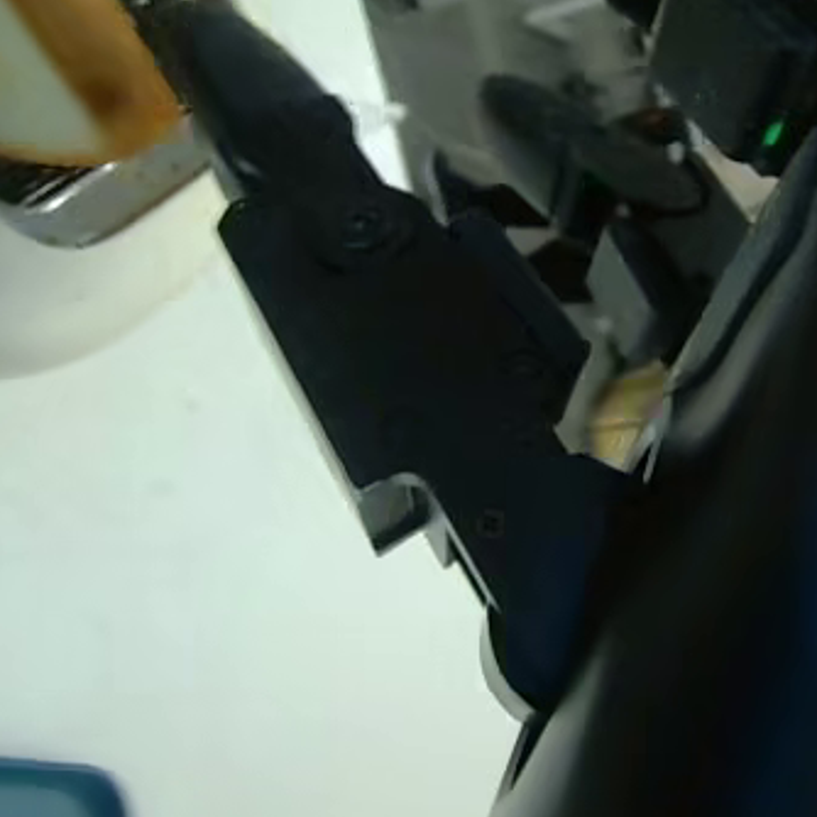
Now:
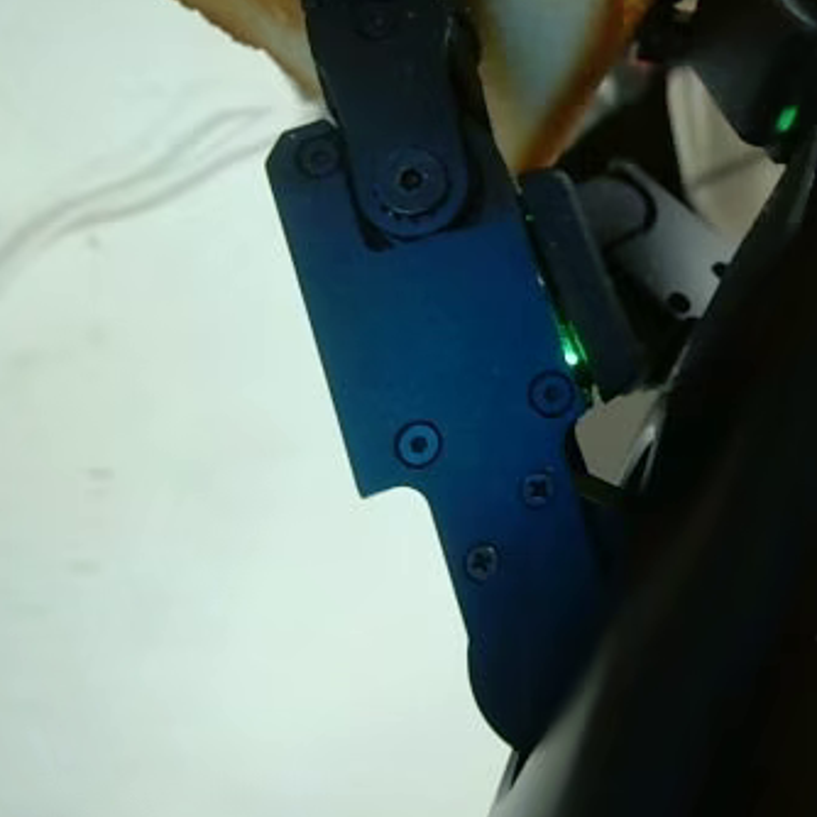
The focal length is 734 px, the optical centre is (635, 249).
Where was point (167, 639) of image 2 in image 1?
[211, 576]
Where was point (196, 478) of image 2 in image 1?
[259, 426]
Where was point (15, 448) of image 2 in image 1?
[134, 353]
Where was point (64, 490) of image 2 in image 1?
[163, 405]
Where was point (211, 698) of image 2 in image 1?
[234, 645]
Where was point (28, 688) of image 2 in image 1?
[101, 592]
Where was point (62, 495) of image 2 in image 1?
[160, 409]
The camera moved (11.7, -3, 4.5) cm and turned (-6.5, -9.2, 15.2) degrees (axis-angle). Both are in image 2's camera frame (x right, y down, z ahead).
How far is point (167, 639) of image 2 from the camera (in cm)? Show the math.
In image 1: (211, 576)
Lens distortion: small
Corrected for the turn = (211, 576) rotated by (6.5, 9.2, -15.2) degrees = (447, 537)
Shift in x = 447 − 167 = 280 px
Pixels from centre = 447 − 635 = -188 px
Depth = (focal length × move right − pixels from centre × move ahead) ÷ shift = (734 × 11.7 − (-188) × 4.5) ÷ 280 = (8587.8 − (-846)) ÷ 280 = 9433.8 ÷ 280 = 33.7 cm
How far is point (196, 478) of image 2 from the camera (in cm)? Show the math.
In image 1: (259, 426)
Lens distortion: small
Corrected for the turn = (259, 426) rotated by (6.5, 9.2, -15.2) degrees = (447, 402)
Shift in x = 447 − 196 = 251 px
Pixels from centre = 447 − 635 = -188 px
Depth = (focal length × move right − pixels from centre × move ahead) ÷ shift = (734 × 11.7 − (-188) × 4.5) ÷ 251 = (8587.8 − (-846)) ÷ 251 = 9433.8 ÷ 251 = 37.6 cm
